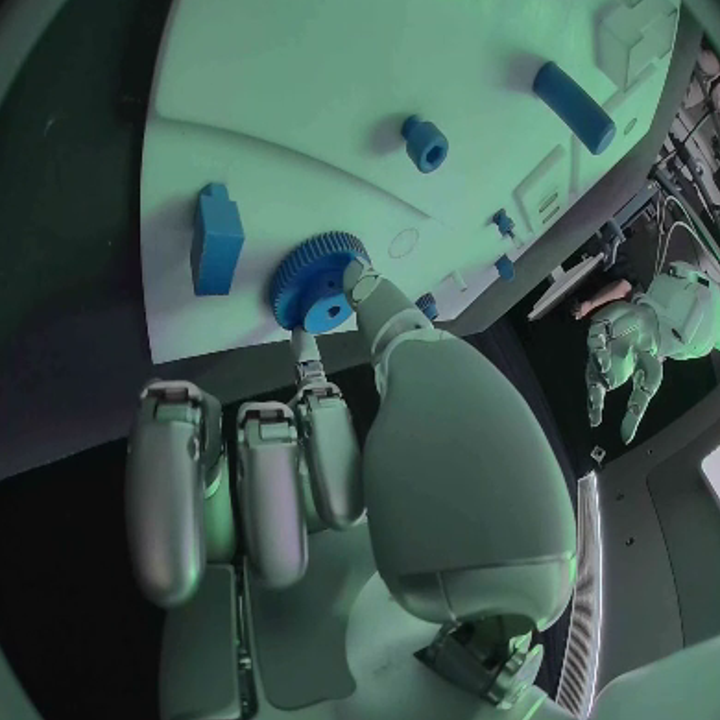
Give me the range from the camera to pixel x=429, y=242. Give it in cm. No need to be exact. Around 17 cm.
Along the viewing direction, how far away is pixel x=488, y=117, in cm? No need to be exact. Around 8 cm.
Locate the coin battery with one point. Not visible.
From the camera's point of view, is the gear at pixel x=316, y=285 more than 5.3 cm away? Yes.
